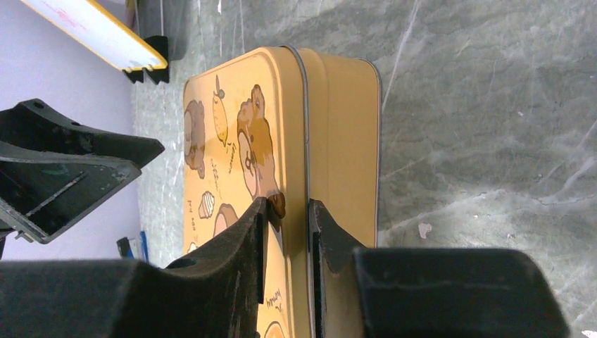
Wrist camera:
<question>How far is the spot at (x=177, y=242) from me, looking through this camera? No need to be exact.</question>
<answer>From where the picture was taken, the spot at (x=177, y=242) is about 551 millimetres away.</answer>
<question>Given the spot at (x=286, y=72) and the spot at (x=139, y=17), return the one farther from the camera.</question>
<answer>For the spot at (x=286, y=72) versus the spot at (x=139, y=17), the deeper object is the spot at (x=139, y=17).</answer>
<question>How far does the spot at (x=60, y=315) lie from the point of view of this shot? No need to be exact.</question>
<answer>Looking through the camera, the spot at (x=60, y=315) is about 30 millimetres away.</answer>
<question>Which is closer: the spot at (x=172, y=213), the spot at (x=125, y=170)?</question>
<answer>Out of the spot at (x=172, y=213) and the spot at (x=125, y=170), closest to the camera is the spot at (x=125, y=170).</answer>
